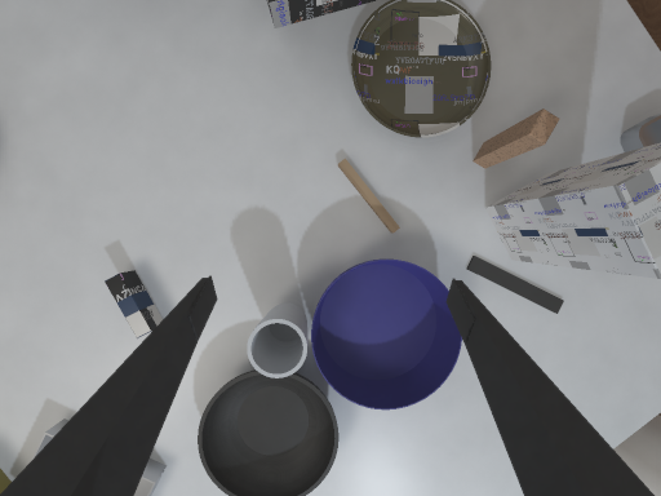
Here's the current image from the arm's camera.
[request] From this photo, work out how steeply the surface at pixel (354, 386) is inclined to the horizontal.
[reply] roughly 79 deg
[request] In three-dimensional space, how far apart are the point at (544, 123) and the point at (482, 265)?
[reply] roughly 5.5 in
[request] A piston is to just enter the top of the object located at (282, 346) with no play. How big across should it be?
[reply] roughly 1.6 in
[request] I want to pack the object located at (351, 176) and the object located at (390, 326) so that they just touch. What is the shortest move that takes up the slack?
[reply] roughly 1.1 in
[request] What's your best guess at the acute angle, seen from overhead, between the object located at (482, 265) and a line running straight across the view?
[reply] roughly 26 deg
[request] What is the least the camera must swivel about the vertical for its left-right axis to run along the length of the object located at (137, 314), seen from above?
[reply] roughly 62 deg
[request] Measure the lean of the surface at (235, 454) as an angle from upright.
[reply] roughly 57 deg
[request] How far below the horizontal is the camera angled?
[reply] roughly 87 deg
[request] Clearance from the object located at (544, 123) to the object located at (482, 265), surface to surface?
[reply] roughly 3.5 in
